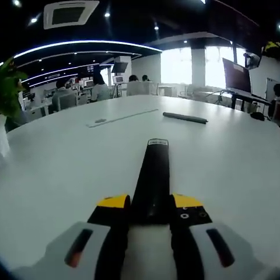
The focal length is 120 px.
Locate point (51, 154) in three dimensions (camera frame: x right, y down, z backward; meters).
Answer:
(-0.195, 0.030, -0.217)

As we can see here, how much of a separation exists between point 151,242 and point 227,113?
0.605 m

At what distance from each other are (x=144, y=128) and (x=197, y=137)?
13.4cm

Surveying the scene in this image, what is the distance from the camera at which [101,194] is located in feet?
0.432

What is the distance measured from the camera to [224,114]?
0.443 m

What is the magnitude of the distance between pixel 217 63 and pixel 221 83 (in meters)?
0.797

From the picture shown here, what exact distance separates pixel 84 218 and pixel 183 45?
5.596 m

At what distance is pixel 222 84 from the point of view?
3253 mm

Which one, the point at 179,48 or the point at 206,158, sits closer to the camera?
the point at 206,158

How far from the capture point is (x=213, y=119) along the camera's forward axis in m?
0.377

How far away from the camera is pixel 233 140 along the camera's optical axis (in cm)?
23.0

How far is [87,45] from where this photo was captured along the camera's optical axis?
11.549 ft

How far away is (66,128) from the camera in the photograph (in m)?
0.362

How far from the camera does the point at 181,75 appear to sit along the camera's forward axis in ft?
14.088

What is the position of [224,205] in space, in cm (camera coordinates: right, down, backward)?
(9.3, 7.3, -9.8)

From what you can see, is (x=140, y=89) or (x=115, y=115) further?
(x=140, y=89)

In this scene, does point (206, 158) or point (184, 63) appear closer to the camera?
point (206, 158)

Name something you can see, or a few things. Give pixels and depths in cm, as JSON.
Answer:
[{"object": "slim dark laser pointer", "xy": [185, 117], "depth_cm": 36.4}, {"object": "long black remote", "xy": [151, 181], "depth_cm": 12.5}, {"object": "flat white strip", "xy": [121, 118], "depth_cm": 40.6}, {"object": "white table", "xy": [69, 169], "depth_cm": 17.3}]
